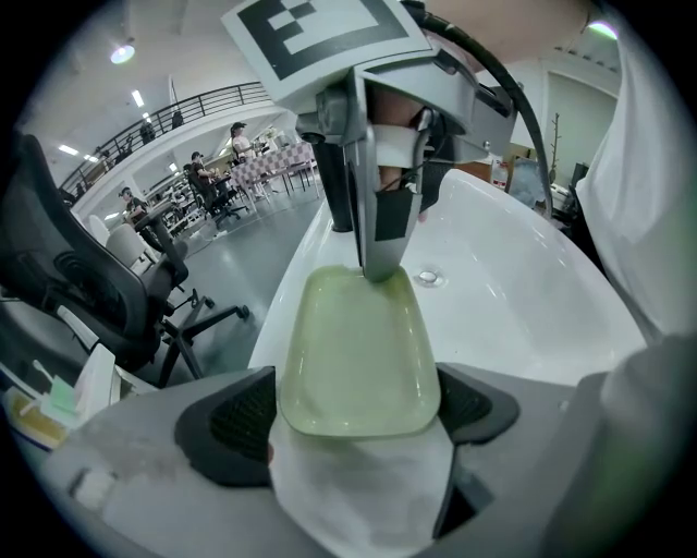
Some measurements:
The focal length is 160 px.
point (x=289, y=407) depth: 8 cm
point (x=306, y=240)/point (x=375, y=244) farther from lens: point (x=306, y=240)
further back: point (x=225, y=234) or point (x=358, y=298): point (x=225, y=234)
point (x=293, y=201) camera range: 216 cm
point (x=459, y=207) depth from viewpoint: 35 cm
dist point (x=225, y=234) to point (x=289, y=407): 256 cm
